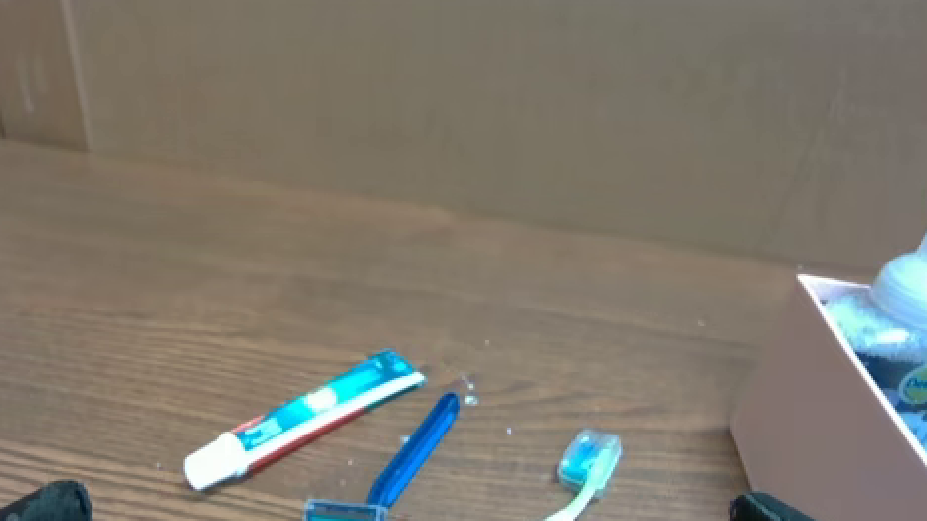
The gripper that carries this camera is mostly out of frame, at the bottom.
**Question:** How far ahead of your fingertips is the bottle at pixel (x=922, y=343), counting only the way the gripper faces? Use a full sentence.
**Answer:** Ignoring sideways offset, the bottle at pixel (x=922, y=343) is ahead of the fingertips along the gripper's axis by 0.172 metres.

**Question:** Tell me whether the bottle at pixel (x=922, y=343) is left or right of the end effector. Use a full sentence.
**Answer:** From the hand's current position, the bottle at pixel (x=922, y=343) is to the right.

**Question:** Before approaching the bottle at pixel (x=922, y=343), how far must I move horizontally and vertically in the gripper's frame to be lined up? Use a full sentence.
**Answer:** The in-plane displacement from the gripper axis to the bottle at pixel (x=922, y=343) amounts to 0.224 metres to the right and 0.074 metres down.

